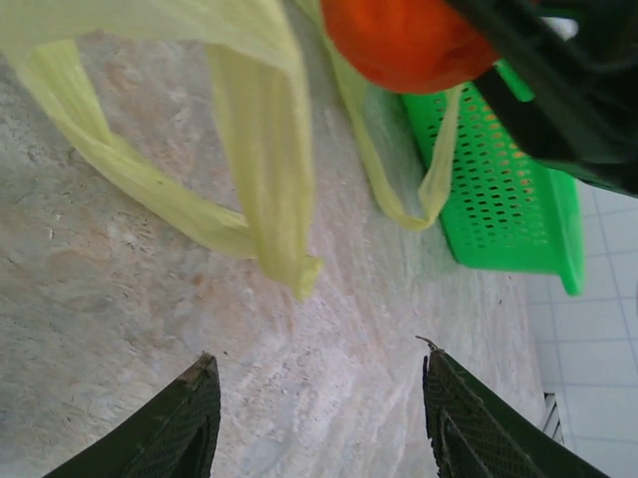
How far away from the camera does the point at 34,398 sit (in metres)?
0.10

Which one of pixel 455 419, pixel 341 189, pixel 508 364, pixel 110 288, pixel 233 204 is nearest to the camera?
pixel 455 419

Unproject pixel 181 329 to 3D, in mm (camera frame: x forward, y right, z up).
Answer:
(143, -50, -32)

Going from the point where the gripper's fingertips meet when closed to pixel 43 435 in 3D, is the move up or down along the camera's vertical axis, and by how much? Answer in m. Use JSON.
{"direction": "down", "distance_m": 0.020}

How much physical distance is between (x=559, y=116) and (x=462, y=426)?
0.08 meters

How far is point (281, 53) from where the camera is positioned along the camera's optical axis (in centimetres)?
7.4

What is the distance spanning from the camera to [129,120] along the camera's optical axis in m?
0.14

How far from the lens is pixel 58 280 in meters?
0.11

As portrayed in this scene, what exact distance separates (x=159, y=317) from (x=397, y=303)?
0.581 ft

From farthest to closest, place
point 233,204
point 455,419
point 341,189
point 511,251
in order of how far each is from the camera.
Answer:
point 511,251 > point 341,189 > point 233,204 > point 455,419

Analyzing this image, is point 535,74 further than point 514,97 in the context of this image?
No

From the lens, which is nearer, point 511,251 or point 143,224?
point 143,224

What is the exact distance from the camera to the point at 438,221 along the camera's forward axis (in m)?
0.36

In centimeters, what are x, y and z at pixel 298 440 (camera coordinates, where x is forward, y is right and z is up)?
(17.8, -0.9, -9.2)

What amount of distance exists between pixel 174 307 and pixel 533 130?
0.488ft

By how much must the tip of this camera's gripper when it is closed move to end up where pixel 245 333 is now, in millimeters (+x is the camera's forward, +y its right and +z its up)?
(70, -32, -6)

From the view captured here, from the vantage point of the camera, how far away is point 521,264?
1.069ft

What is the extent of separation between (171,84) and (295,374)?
138 mm

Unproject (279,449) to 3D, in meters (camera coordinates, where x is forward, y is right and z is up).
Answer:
(0.168, -0.017, -0.091)

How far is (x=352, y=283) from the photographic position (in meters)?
0.23

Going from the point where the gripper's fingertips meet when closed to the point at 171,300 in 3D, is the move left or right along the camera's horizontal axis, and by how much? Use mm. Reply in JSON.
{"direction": "left", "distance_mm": 54}

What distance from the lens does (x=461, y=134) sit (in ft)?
1.02

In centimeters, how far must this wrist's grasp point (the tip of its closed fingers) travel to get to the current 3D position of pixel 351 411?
13.3

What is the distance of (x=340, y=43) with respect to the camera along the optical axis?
0.13m

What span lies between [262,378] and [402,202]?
0.19m

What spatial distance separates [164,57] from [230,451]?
15.9 cm

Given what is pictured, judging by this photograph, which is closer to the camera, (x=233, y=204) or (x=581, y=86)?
(x=581, y=86)
